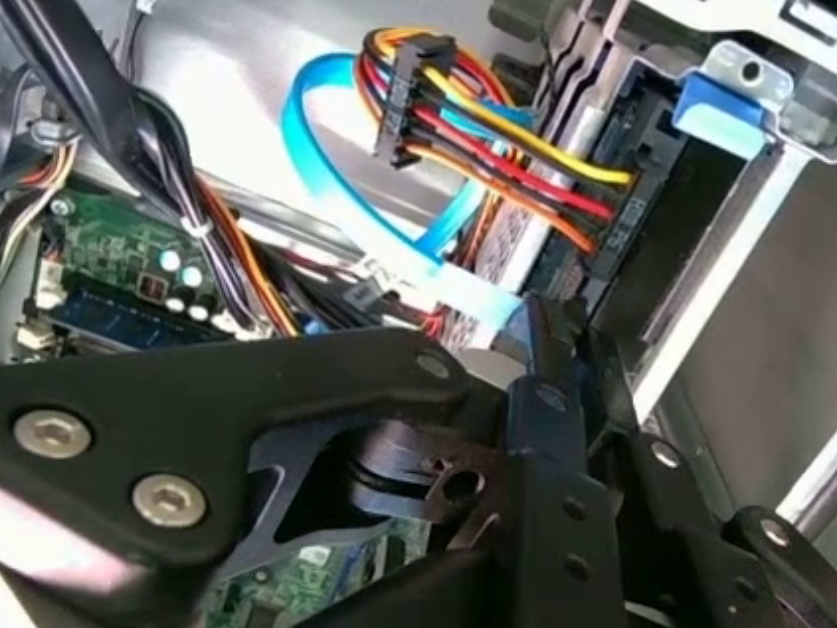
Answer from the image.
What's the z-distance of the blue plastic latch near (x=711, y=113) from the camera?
14.0 centimetres
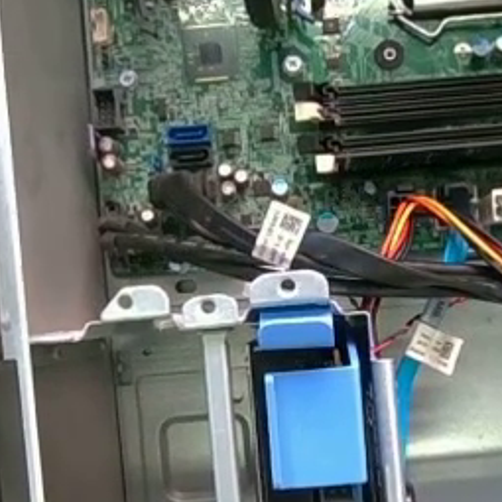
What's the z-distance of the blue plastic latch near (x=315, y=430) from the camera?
17.2 centimetres
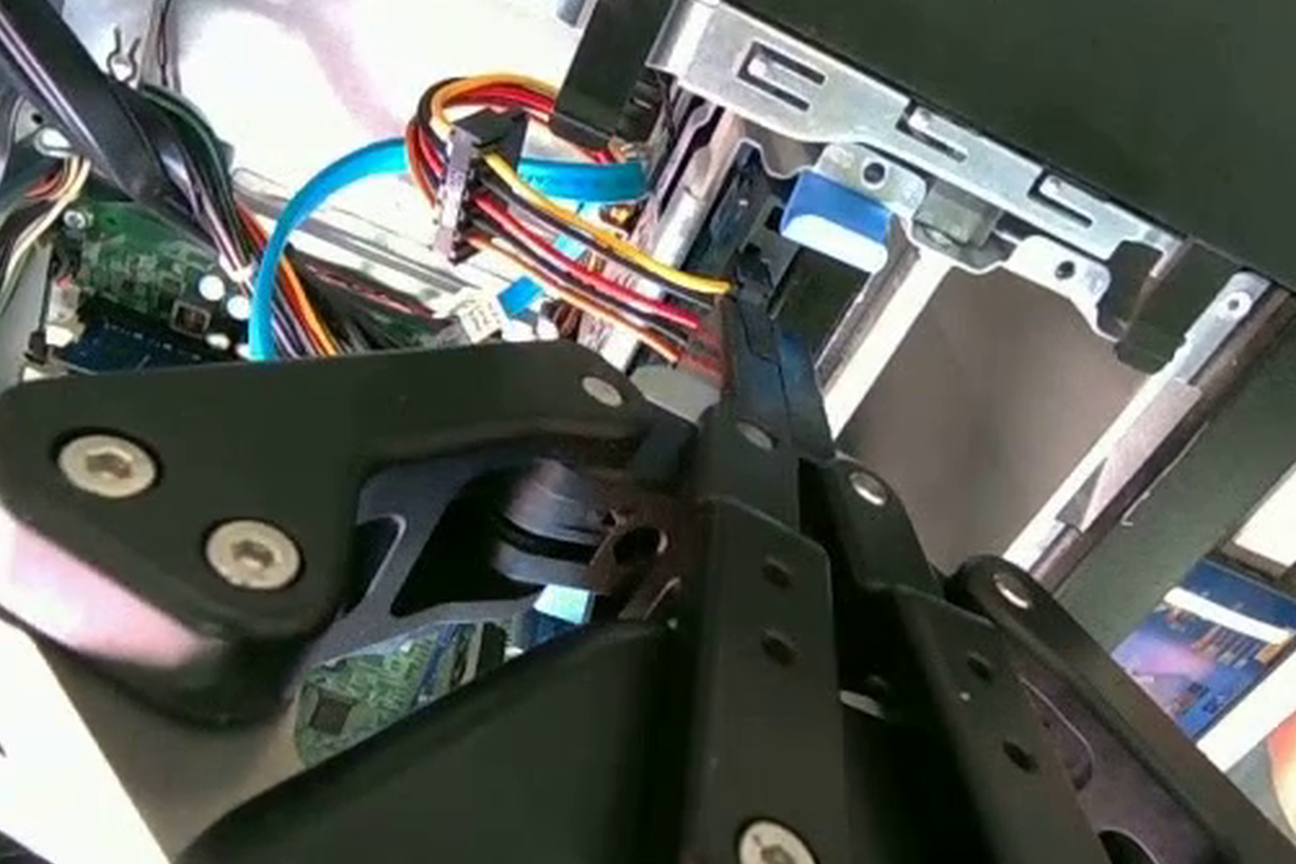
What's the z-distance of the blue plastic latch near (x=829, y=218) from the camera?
15.3 centimetres
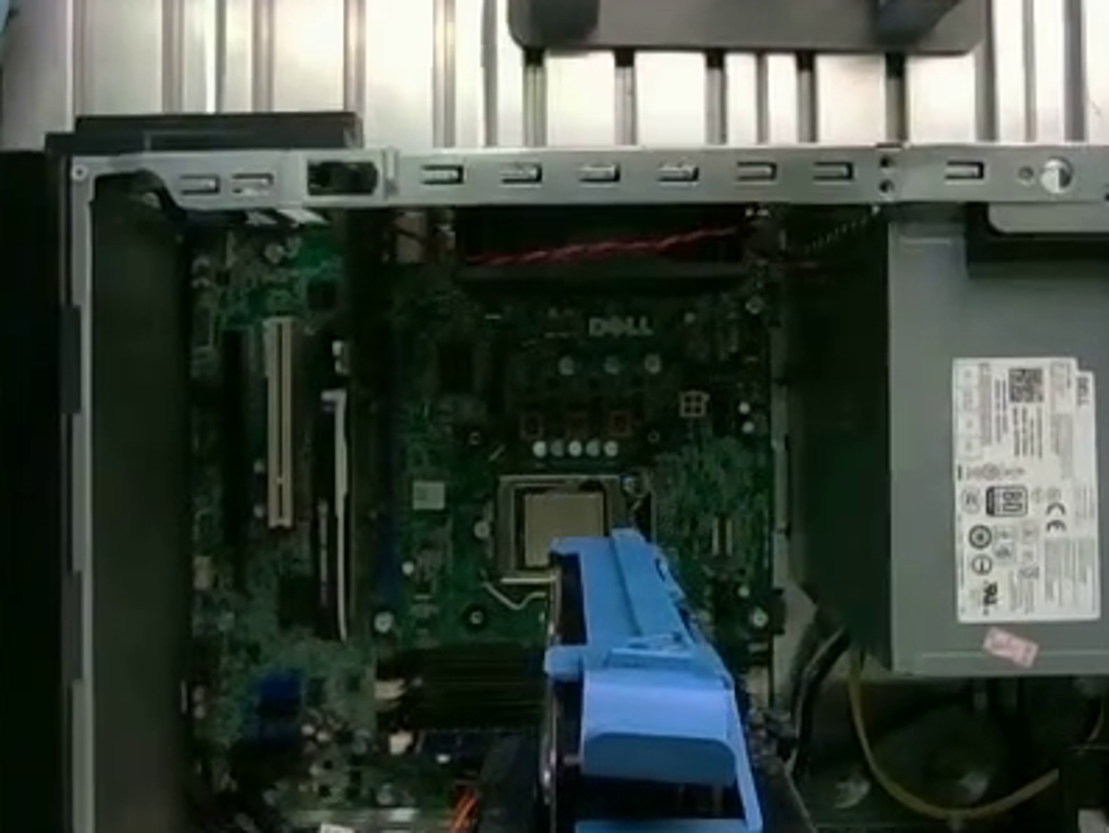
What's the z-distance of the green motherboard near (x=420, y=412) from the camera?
46.4 centimetres
